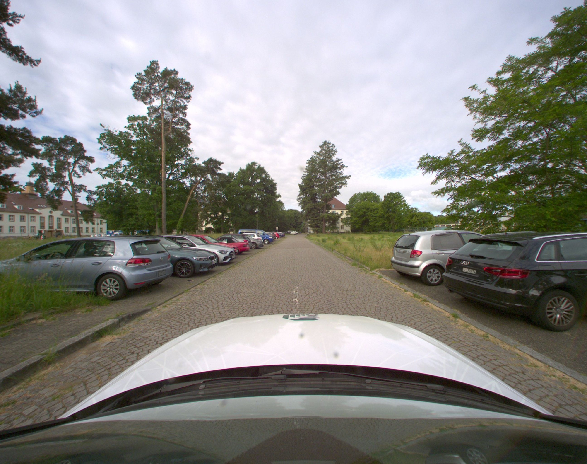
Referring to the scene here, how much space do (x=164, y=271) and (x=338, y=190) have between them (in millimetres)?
61965

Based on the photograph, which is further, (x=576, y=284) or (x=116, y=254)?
(x=116, y=254)

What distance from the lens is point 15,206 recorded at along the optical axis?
253ft

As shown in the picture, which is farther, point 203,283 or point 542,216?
point 542,216

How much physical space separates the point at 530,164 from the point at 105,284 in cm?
1460

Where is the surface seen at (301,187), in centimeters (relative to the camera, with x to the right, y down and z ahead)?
(138, -1351, 6995)

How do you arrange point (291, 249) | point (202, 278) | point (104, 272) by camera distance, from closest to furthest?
1. point (104, 272)
2. point (202, 278)
3. point (291, 249)

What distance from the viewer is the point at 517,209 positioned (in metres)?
7.20

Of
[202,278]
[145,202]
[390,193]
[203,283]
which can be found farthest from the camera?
[390,193]

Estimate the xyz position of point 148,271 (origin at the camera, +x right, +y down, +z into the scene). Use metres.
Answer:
(-3.75, 1.00, 5.53)

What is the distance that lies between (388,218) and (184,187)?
181 ft

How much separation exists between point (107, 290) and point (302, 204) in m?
65.4

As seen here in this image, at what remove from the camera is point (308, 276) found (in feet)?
24.1

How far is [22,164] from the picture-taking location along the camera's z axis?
5.83 metres

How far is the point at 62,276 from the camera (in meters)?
4.68

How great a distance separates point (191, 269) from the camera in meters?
7.74

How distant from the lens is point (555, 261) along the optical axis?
3.38 m

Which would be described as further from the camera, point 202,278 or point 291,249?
point 291,249

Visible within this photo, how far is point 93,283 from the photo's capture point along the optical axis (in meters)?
5.11

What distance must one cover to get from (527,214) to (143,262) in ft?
36.6

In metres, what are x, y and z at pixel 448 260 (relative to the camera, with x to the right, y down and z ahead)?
(3.17, 0.62, 4.61)

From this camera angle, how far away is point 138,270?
5230 millimetres

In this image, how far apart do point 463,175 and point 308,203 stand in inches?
2391
